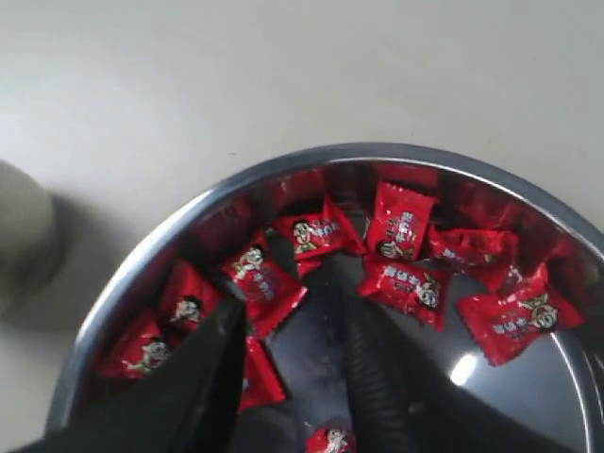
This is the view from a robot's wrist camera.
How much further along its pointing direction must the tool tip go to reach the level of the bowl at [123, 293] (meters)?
0.053m
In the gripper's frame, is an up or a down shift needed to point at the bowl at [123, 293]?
down
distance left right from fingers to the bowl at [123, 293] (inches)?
2.6in to the left
